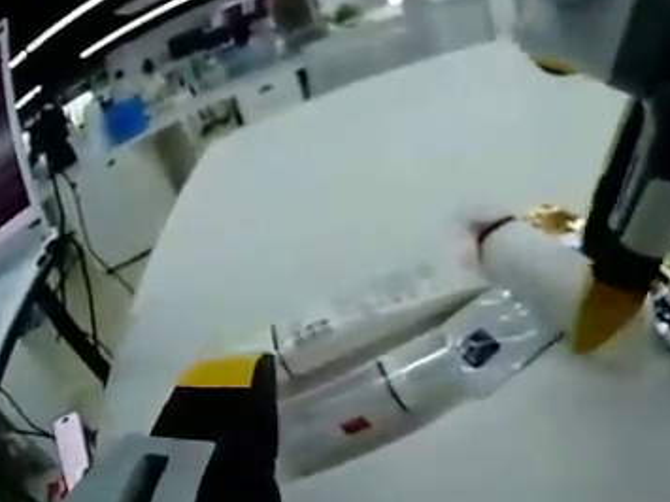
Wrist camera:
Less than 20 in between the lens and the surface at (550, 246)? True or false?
True
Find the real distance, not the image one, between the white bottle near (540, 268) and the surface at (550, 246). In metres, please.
Approx. 0.021 m
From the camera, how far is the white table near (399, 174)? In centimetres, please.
Approx. 47.5 cm
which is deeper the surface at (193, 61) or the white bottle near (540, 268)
The surface at (193, 61)
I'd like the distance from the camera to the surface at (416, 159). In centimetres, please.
Approx. 49.4 cm
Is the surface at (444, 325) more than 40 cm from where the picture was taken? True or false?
False
